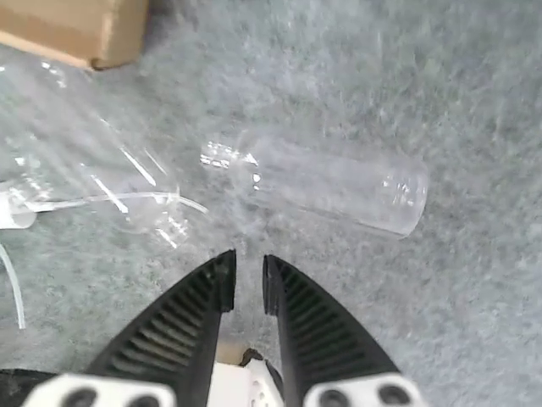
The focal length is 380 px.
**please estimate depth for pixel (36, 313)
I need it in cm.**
26.2cm

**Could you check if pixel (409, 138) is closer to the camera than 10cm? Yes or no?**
no

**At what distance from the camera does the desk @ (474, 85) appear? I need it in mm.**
202mm

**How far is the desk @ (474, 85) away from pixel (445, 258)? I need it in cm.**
10.4cm

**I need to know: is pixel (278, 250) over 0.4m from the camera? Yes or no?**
no

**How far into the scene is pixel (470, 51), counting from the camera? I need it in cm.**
19.6cm

